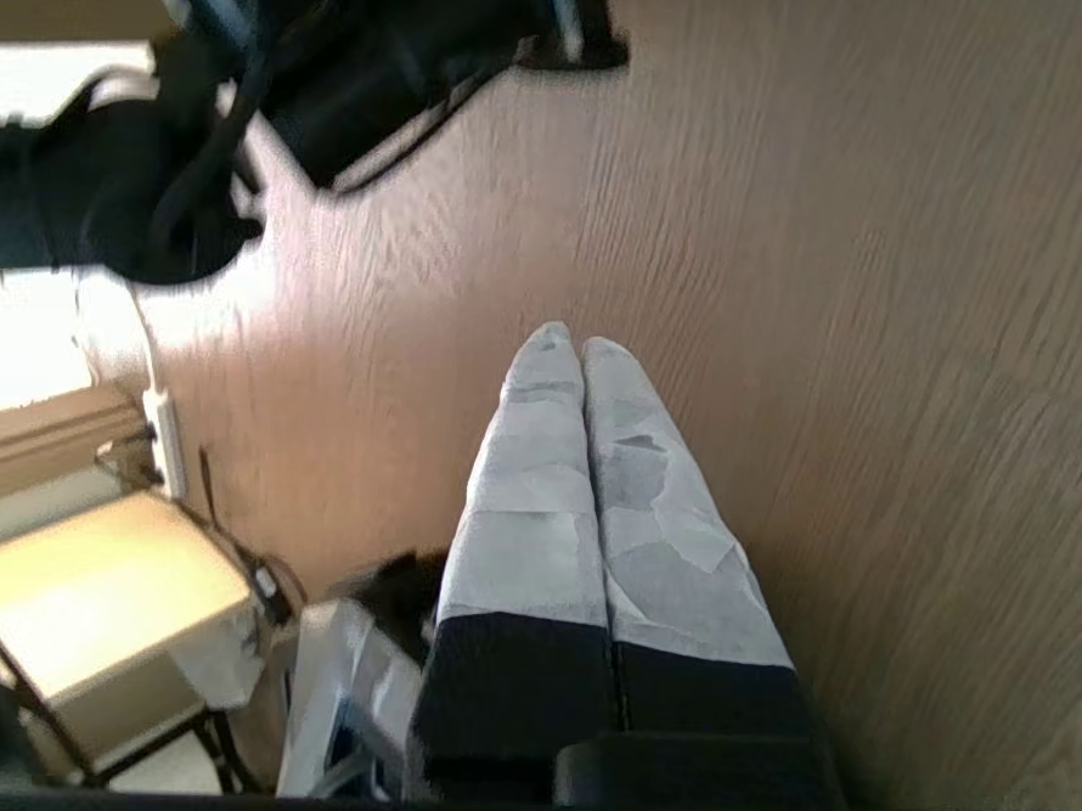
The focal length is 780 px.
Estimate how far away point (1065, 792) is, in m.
0.463
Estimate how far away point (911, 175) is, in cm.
42.4
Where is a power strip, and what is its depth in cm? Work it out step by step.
Position in the image: (155, 398)
Opposite edges: (155, 389), (176, 499)
Size in pixels = sqrt((176 - 155)^2 + (499 - 389)^2) = 112 px
Actual size: about 20.3 cm
Depth = focal length * actual size / size in pixels = 780 * 20.3 / 112 = 141.4 cm
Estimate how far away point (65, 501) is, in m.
1.412
